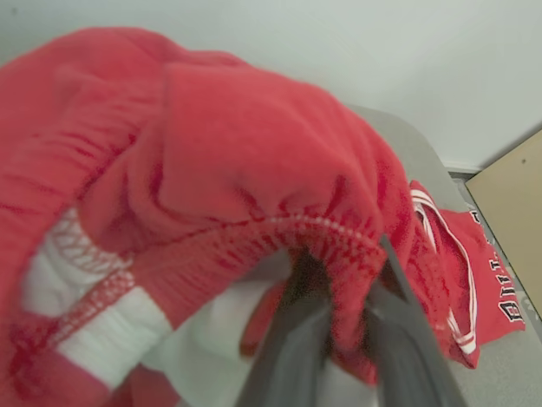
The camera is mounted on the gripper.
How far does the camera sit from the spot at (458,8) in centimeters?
67.3 cm.
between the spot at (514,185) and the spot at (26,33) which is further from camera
The spot at (514,185).
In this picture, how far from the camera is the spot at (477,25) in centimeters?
72.6 cm.
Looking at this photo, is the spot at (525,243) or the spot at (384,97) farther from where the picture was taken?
The spot at (525,243).
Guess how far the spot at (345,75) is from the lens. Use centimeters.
71.6 cm.
